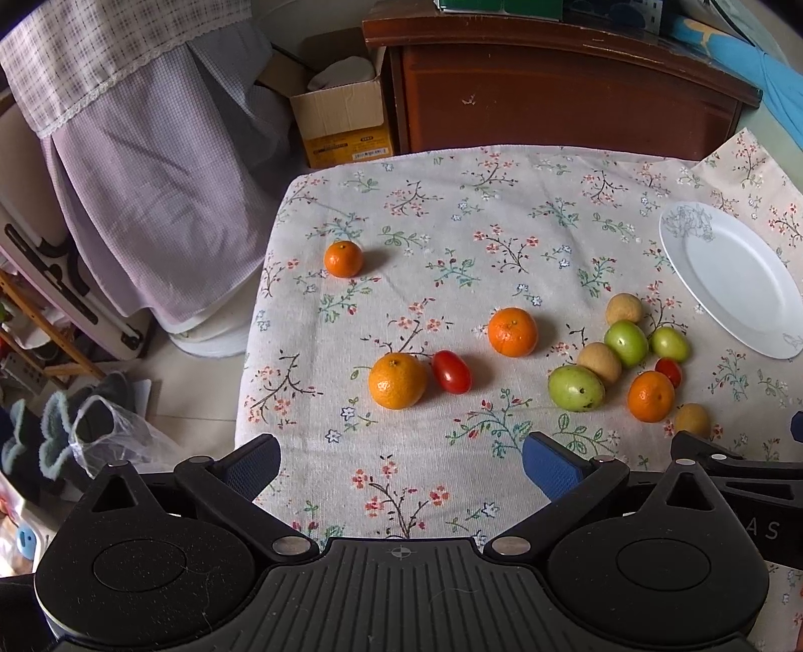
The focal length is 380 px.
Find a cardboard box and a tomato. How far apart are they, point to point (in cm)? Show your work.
Cardboard box: at (344, 125), depth: about 45.1 cm
Tomato: at (452, 374), depth: about 22.2 cm
Difference in the image plane: about 34.2 cm
Depth difference = 45.1 - 22.2 = 22.9 cm
Straight-line distance = sqrt(difference in the image plane^2 + depth difference^2) = sqrt(34.2^2 + 22.9^2) = 41.2 cm
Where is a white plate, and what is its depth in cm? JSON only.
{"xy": [712, 257], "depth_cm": 27.4}
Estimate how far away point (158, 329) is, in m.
0.724
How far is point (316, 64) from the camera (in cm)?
58.2
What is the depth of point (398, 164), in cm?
36.9
